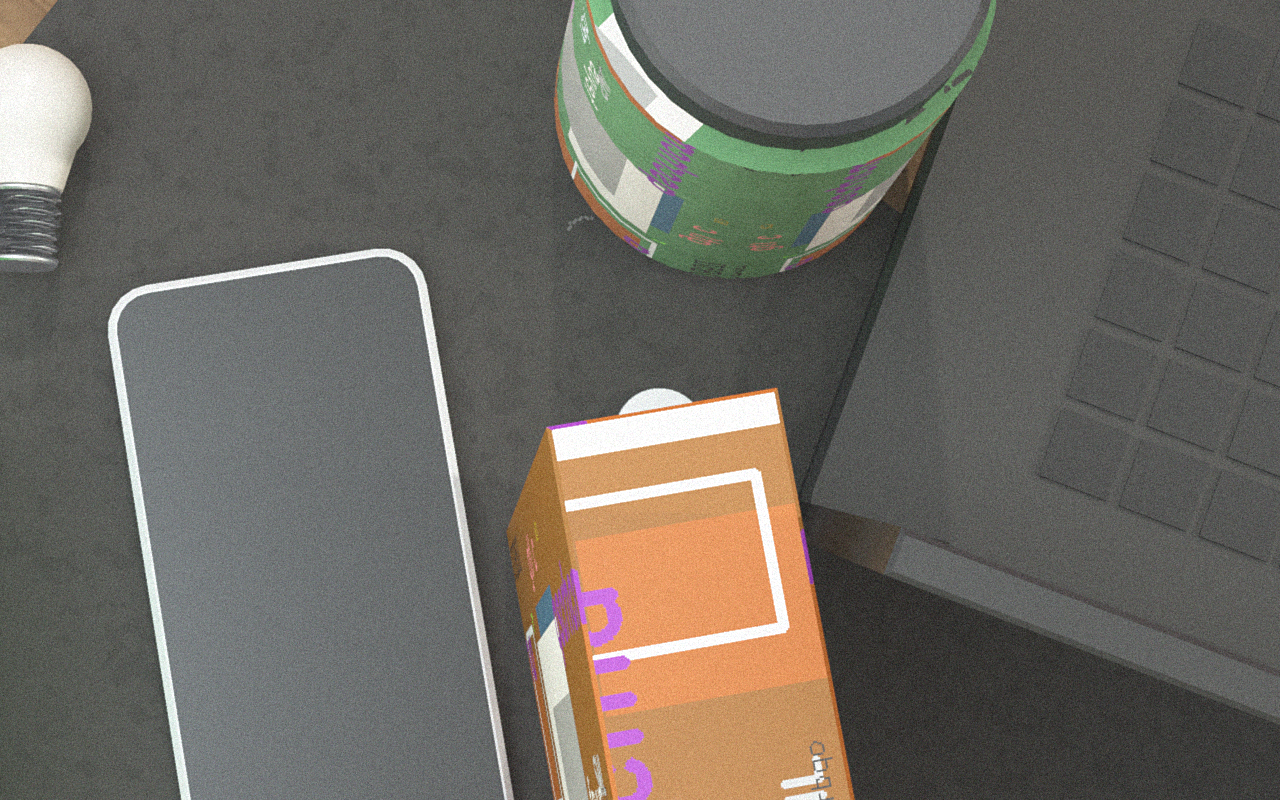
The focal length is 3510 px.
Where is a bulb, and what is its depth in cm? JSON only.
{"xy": [36, 150], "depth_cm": 75.6}
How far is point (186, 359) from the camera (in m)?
0.767
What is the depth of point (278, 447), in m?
0.766
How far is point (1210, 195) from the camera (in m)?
0.786
